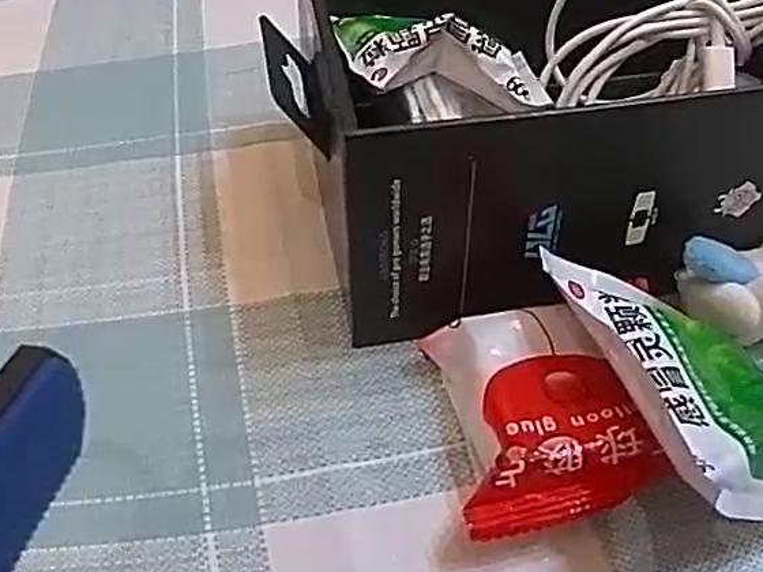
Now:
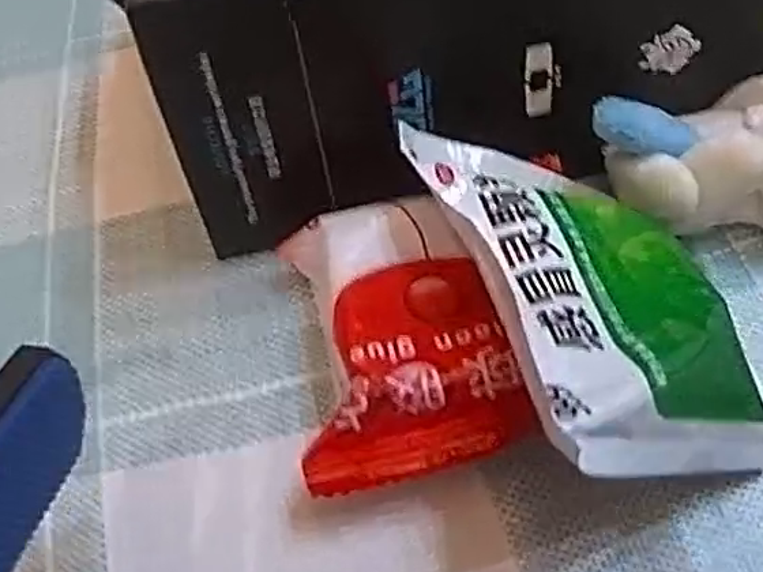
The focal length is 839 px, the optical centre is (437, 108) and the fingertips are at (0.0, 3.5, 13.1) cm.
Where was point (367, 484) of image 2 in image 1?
[511, 531]
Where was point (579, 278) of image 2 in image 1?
[685, 375]
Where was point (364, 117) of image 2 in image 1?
[494, 239]
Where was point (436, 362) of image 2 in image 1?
[576, 436]
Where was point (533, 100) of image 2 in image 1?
[632, 233]
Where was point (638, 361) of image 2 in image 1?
[735, 436]
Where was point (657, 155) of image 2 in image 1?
[729, 283]
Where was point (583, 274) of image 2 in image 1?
[687, 371]
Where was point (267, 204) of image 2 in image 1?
[410, 304]
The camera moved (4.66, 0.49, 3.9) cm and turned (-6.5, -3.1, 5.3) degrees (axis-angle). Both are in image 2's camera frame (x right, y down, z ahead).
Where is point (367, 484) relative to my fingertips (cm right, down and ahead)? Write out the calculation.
In image 1: (511, 531)
Lens distortion: too large to triangulate
Depth by eye ≈ 13.8 cm
Right of the camera ≈ -1.3 cm
Down from the camera ≈ 6.7 cm
From the fingertips = (right, down, depth) − fingertips = (-1.3, 6.7, 13.8) − (0.0, 3.5, 13.1) = (-1.3, 3.2, 0.7) cm
Would the fingertips close on that exact spot? no
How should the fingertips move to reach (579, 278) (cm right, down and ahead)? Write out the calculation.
In image 1: (685, 375)
Lens distortion: too large to triangulate
Depth by eye ≈ 14.4 cm
Right of the camera = (x − centre x) × depth ÷ focal length = (579 − 437) × 14.4 ÷ 839 = 2.4 cm
Down from the camera = (y − centre y) × depth ÷ focal length = (278 − 108) × 14.4 ÷ 839 = 2.9 cm
From the fingertips = (right, down, depth) − fingertips = (2.4, 2.9, 14.4) − (0.0, 3.5, 13.1) = (2.4, -0.6, 1.3) cm
Would the fingertips close on that exact spot? maybe
